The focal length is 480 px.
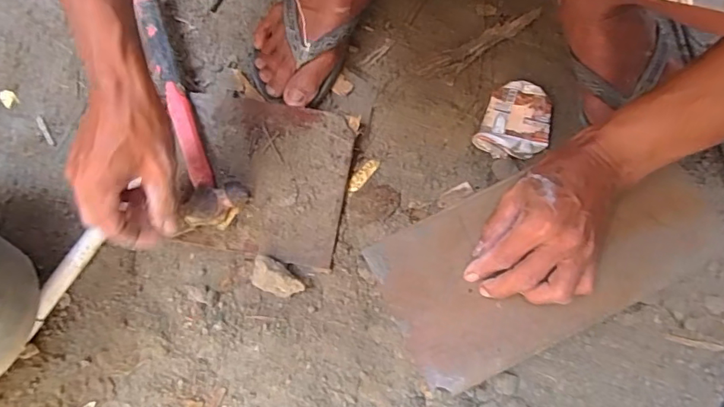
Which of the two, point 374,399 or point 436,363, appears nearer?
point 436,363

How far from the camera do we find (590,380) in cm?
45.5

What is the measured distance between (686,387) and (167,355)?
1.664ft

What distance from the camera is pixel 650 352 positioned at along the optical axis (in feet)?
1.518

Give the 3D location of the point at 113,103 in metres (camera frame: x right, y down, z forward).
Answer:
(-0.190, -0.077, 0.365)

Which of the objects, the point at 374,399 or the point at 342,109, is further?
the point at 342,109

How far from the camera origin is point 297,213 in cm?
50.9

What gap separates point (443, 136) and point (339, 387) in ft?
0.950

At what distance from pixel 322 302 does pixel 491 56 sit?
34.4 cm

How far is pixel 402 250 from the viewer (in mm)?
445

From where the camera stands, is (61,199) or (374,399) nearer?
(374,399)

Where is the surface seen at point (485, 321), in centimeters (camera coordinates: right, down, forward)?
(11.1, 10.6, 42.6)

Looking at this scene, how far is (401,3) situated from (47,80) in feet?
1.449

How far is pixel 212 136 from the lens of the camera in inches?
20.97

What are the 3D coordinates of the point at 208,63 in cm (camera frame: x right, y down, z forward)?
(-18.8, -17.1, 58.1)

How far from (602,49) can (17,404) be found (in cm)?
68.7

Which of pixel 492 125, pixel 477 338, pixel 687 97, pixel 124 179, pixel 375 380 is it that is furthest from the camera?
pixel 492 125

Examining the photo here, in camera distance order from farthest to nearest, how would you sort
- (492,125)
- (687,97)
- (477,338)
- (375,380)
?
(492,125) → (375,380) → (477,338) → (687,97)

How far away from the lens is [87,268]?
51.6 cm

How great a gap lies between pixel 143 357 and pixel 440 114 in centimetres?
41.2

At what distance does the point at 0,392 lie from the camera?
48.2 cm

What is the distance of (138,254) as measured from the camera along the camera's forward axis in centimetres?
51.9

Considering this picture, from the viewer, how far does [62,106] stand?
568 mm
